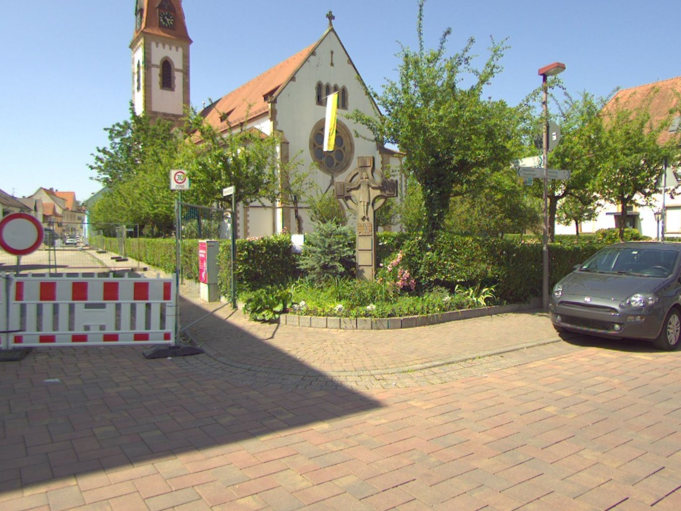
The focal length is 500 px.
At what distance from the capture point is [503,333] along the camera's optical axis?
8.00 meters

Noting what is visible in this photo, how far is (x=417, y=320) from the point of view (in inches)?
341

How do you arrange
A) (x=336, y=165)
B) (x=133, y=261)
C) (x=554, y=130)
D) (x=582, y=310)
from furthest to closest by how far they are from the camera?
1. (x=336, y=165)
2. (x=133, y=261)
3. (x=554, y=130)
4. (x=582, y=310)

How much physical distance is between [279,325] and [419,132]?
4.14 meters

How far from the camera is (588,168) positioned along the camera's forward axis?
1234 cm

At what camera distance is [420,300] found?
359 inches

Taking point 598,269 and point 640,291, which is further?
point 598,269

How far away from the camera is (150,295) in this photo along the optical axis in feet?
23.0

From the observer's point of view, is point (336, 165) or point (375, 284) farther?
point (336, 165)

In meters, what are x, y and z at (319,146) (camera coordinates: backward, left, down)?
(-44.54, 1.97, -9.40)

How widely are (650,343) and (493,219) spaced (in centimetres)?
1680

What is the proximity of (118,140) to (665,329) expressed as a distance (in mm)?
41767

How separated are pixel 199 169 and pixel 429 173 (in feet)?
25.3

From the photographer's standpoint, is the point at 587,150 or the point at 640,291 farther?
the point at 587,150

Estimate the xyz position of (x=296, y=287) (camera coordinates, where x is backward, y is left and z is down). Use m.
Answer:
(-10.85, 0.98, 0.67)

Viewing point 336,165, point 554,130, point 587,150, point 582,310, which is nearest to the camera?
point 582,310

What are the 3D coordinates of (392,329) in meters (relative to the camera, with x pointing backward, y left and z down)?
(-7.95, -0.81, 1.12)

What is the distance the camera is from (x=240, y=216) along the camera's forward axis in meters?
39.6

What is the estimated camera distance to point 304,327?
830cm

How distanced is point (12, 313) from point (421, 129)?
8882 mm

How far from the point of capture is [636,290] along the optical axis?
7.17 m

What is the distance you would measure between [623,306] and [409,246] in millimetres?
4261

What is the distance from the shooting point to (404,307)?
873 cm
